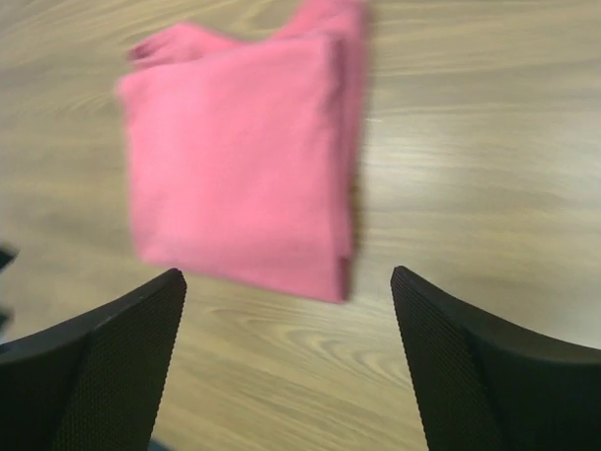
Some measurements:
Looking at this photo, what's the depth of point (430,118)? The depth is 10.6 inches.
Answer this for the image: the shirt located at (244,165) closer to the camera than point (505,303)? No
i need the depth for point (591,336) It's 9.2 inches away.
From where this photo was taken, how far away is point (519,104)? The depth is 9.6 inches.
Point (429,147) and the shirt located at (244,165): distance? Close to 5.7 inches.
